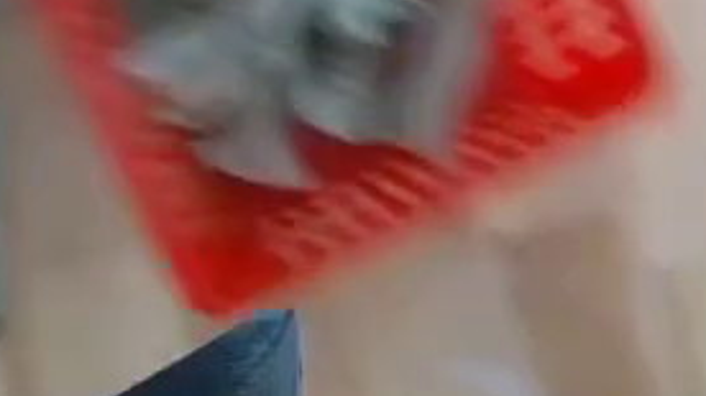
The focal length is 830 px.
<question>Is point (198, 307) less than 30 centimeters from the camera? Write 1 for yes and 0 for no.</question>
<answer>1</answer>
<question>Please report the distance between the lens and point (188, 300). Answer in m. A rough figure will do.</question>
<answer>approx. 0.17 meters</answer>
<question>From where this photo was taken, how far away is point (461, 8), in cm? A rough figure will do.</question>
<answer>approx. 21 centimeters</answer>
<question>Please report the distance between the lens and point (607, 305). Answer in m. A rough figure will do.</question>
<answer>approx. 0.23 meters</answer>
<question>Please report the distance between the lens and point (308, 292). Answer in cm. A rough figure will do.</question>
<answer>approx. 23 centimeters</answer>
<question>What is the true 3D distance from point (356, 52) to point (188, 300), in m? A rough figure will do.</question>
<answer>approx. 0.08 meters</answer>
